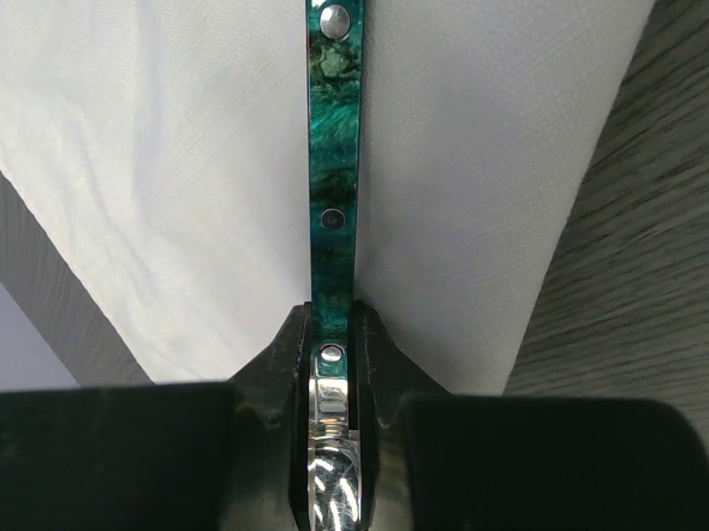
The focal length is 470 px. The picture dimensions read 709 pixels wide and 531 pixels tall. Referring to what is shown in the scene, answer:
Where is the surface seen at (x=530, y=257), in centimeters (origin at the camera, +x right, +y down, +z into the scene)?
(4.0, -0.2, 10.6)

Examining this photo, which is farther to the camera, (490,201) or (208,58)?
(208,58)

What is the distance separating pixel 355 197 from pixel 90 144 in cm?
15.6

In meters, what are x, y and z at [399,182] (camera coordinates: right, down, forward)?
(0.011, -0.021, 0.118)

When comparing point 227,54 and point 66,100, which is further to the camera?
point 66,100

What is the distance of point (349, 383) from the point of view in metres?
0.131

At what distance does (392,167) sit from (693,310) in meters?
0.070

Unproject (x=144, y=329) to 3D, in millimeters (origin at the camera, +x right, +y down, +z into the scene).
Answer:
(-124, 38, 275)

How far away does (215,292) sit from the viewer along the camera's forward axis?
0.662 ft

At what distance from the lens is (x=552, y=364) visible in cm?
11.7

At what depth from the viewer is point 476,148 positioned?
4.01 inches

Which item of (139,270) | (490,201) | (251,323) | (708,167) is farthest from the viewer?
(139,270)

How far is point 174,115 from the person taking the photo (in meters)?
0.160

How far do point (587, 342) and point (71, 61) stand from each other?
0.678ft

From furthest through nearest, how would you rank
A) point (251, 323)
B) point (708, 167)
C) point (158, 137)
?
1. point (251, 323)
2. point (158, 137)
3. point (708, 167)

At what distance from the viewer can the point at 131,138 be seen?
0.183m

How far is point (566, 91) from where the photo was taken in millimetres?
86

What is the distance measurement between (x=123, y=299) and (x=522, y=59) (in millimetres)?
257

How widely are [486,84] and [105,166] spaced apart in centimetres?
17.8

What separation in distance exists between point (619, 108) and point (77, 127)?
212 mm

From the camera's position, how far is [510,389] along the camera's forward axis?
0.129m

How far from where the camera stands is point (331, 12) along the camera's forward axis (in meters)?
0.094

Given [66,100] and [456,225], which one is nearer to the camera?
[456,225]
